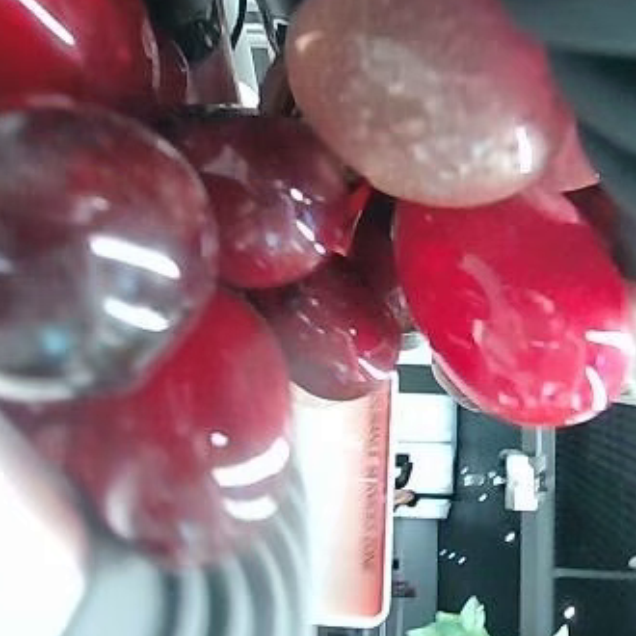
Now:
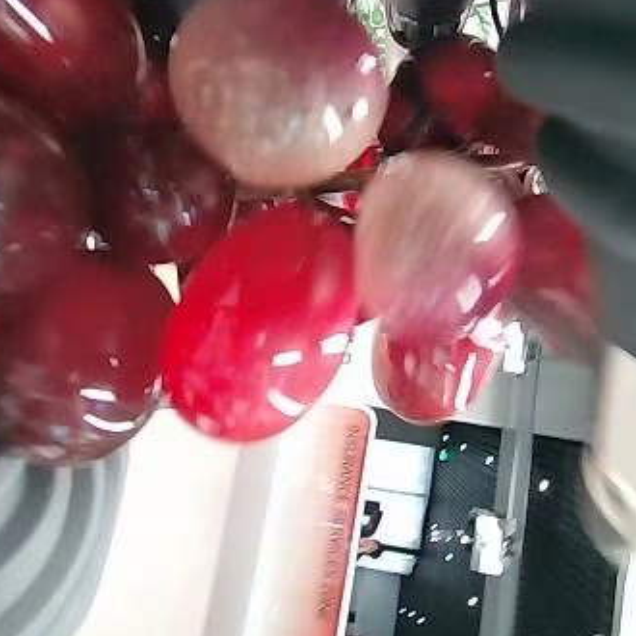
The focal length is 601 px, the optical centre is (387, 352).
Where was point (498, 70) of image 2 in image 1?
moved
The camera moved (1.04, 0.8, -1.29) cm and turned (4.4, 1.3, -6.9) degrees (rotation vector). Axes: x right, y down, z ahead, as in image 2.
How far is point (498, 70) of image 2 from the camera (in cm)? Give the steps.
Match in image 1: it moved, so can't triangulate
Depth ≈ 8.6 cm
